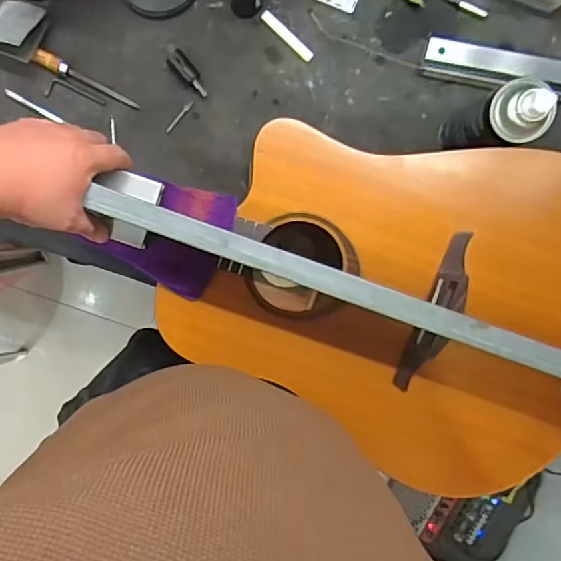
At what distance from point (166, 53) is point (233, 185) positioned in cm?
18.6

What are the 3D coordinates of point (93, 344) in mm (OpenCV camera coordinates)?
(-584, 199, 1433)

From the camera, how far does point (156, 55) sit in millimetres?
640

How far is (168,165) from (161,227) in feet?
0.700

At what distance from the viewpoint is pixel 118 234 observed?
0.516 metres

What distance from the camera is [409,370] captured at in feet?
1.913

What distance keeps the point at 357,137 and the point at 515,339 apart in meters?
0.324

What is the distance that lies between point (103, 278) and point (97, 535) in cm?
130.7

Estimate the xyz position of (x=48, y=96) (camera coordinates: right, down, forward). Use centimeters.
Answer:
(-31.2, -24.3, 63.0)

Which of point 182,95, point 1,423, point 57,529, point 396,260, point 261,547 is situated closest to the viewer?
point 57,529

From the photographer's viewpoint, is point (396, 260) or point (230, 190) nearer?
point (396, 260)

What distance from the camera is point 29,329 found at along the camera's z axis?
1369 millimetres

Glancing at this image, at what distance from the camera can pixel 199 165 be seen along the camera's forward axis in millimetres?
667

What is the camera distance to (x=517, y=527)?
1.282m

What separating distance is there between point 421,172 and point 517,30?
264mm

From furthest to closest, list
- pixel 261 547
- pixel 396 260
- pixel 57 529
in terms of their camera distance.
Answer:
pixel 396 260, pixel 261 547, pixel 57 529

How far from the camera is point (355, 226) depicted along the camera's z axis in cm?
57.9

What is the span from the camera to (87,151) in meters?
0.452

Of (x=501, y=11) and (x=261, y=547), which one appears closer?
(x=261, y=547)

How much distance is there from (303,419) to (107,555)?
0.212m

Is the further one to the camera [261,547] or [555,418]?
[555,418]

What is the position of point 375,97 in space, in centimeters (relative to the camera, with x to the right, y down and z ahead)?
(10.7, -22.8, 69.1)

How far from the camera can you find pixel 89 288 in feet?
4.580
